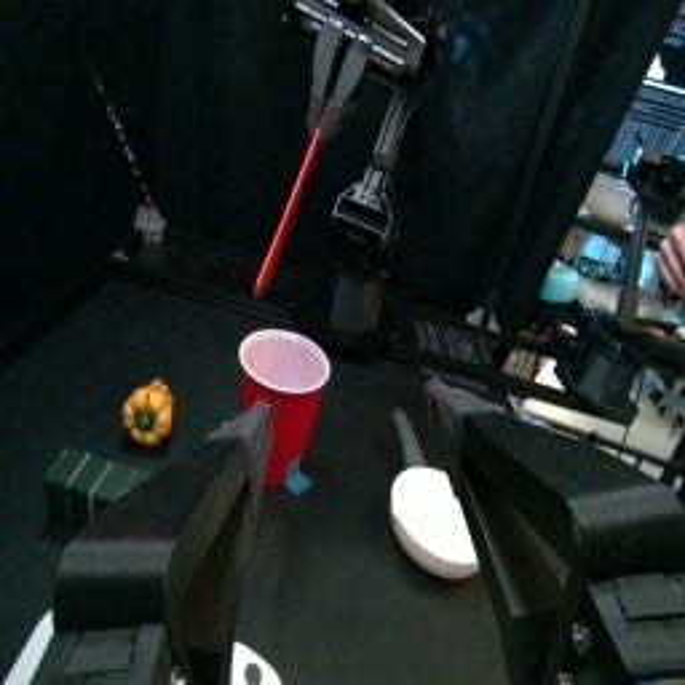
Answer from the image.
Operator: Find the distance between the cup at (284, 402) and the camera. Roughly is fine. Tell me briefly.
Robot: 43 cm.
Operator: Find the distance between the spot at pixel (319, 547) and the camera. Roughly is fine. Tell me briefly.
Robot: 43 cm.
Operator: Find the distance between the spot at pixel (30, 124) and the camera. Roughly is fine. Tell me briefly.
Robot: 53 cm.
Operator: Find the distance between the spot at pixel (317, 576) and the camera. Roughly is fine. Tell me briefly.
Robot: 41 cm.
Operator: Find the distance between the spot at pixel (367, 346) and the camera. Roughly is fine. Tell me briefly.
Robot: 74 cm.
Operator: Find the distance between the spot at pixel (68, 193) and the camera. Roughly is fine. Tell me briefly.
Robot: 63 cm.
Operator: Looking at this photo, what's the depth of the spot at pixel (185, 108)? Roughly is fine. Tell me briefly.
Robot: Approximately 84 cm.
